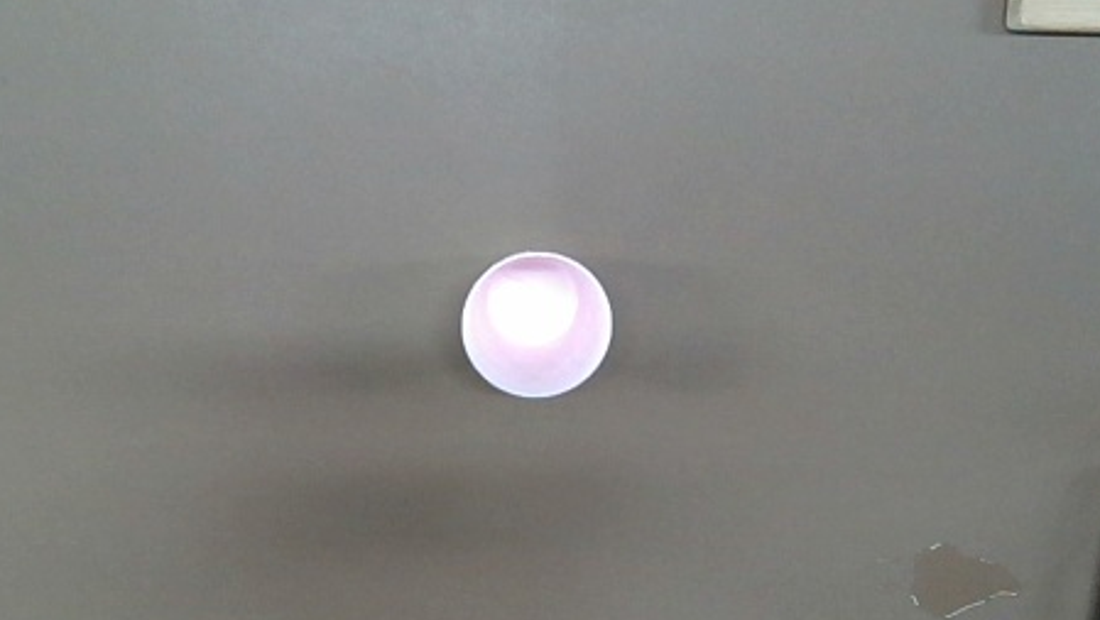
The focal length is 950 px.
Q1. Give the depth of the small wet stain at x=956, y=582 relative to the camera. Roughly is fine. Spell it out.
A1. Twenty-four inches

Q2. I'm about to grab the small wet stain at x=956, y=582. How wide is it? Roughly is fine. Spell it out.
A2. Two inches

